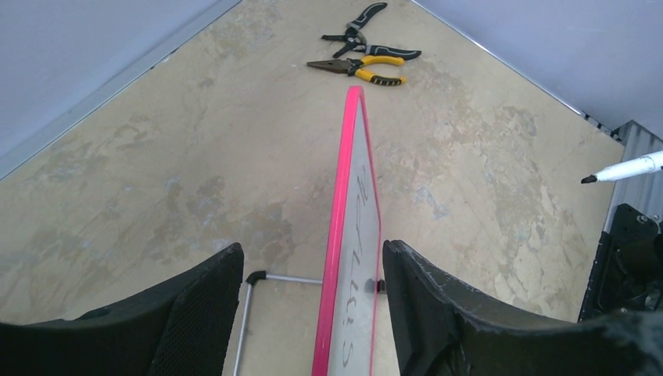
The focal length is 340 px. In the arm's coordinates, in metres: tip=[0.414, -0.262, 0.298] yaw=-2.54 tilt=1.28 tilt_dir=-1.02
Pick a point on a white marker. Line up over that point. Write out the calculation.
White marker: at (645, 164)
Spot straight below the gripper: (289, 308)
Error right in the image ≈ 0.163 m
Error up in the image ≈ 0.042 m
Image right, in the arm's axes = (cos(yaw), sin(yaw)) = (cos(-2.54), sin(-2.54)) = (-0.824, -0.566)
Image up, in the arm's axes = (-sin(yaw), cos(yaw)) = (0.566, -0.824)
Move = error right × image right + error up × image up = 0.163 × (-0.824, -0.566) + 0.042 × (0.566, -0.824) = (-0.111, -0.127) m
New position = tip + move = (0.414, -0.262) + (-0.111, -0.127) = (0.303, -0.389) m
Distance to move = √((-0.111)² + (-0.127)²) = 0.169 m
Lined up before moving (within 0.02 m)? 0.169 ≥ 0.02, so no
